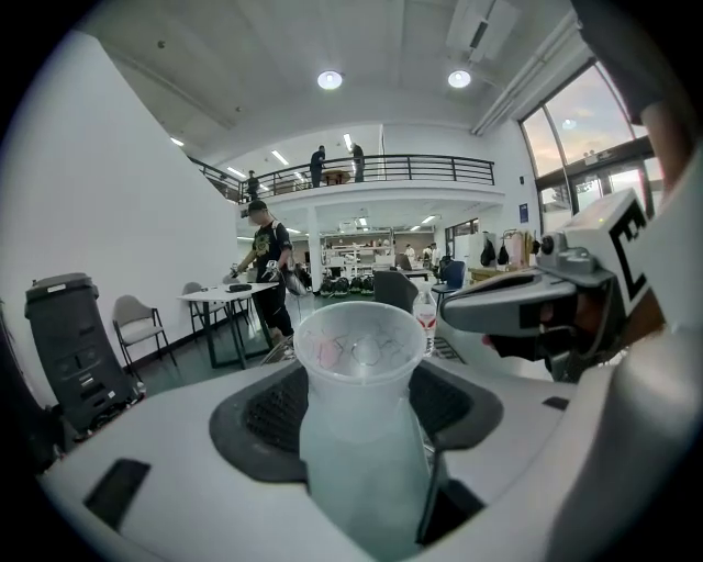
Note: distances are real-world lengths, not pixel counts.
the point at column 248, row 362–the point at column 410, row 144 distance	6.1 metres
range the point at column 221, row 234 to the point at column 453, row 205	6.0 metres
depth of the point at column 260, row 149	4.8 metres
